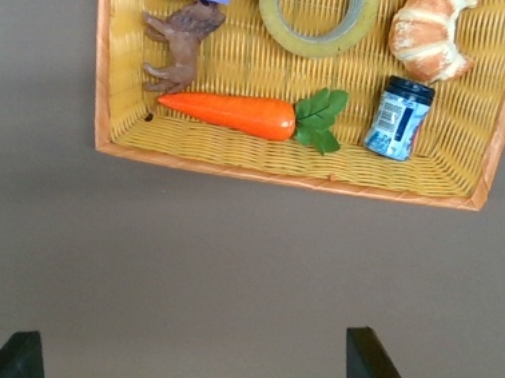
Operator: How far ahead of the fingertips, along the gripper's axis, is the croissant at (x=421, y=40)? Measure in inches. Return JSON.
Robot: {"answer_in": 13.3}
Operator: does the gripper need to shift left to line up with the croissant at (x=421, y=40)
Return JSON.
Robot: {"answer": false}
